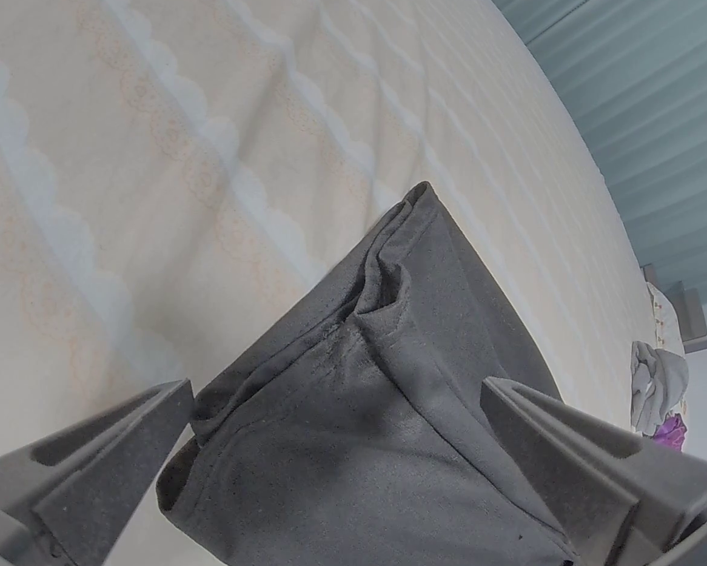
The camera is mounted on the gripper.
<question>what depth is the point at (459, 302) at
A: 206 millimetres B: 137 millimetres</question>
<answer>A: 206 millimetres</answer>
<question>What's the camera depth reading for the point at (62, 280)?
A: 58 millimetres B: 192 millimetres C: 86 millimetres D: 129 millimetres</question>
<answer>C: 86 millimetres</answer>
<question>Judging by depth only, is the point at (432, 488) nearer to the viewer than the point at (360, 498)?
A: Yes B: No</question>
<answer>B: No</answer>
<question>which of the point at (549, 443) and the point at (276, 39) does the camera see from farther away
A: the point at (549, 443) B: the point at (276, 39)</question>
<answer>B: the point at (276, 39)</answer>
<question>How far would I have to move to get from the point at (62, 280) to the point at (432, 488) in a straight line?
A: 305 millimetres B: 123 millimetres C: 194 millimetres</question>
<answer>C: 194 millimetres</answer>
